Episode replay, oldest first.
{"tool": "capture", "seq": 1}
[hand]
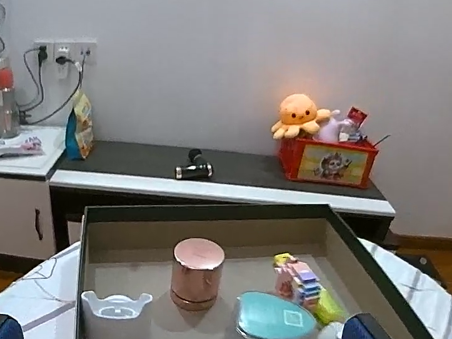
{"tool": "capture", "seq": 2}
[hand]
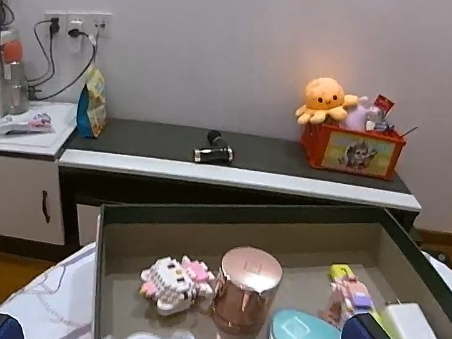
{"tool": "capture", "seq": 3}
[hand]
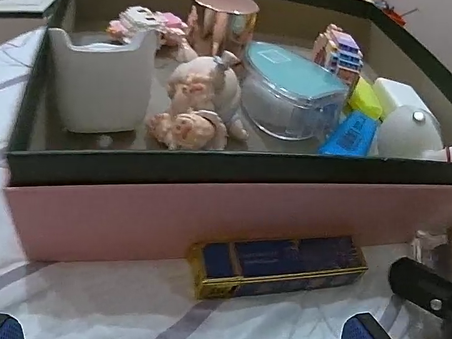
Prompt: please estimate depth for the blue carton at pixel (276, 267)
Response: Approximately 0.154 meters.

